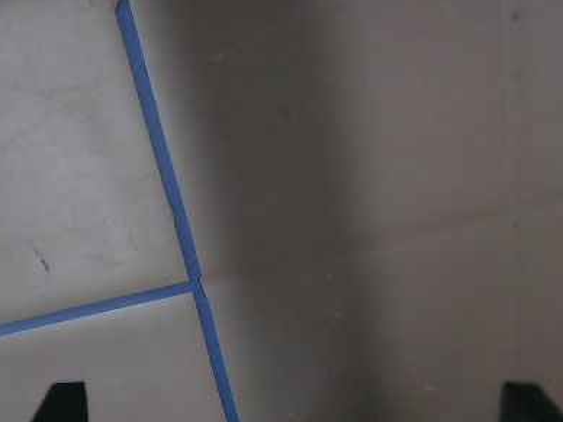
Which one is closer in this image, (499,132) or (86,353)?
(499,132)

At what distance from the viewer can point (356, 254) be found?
509 mm

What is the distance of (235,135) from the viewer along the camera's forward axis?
451 mm

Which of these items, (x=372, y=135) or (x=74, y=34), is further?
(x=372, y=135)

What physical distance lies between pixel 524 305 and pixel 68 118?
37.5cm

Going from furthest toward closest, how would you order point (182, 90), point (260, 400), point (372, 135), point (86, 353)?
1. point (260, 400)
2. point (86, 353)
3. point (372, 135)
4. point (182, 90)

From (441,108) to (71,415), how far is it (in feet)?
1.271

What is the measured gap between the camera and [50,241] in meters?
0.466

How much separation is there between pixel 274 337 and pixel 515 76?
0.257 meters

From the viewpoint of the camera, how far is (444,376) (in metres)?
0.574

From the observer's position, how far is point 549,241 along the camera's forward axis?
20.81 inches

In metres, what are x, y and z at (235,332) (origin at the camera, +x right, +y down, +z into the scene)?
(-0.035, 0.093, 0.525)

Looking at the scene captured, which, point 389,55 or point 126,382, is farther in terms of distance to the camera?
point 126,382

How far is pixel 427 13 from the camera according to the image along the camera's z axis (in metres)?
0.434

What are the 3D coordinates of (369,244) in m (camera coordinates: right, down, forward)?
(0.064, 0.024, 0.506)

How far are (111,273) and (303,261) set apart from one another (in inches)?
5.54

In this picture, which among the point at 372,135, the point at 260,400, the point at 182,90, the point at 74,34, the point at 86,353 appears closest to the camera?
the point at 74,34

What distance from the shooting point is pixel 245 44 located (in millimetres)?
424

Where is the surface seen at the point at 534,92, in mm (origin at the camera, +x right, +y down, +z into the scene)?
(171, -81, 470)

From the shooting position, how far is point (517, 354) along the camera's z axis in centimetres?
57.5

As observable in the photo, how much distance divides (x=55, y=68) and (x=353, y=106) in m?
0.194

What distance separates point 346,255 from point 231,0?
0.205 metres

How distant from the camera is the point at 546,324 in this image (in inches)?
22.23
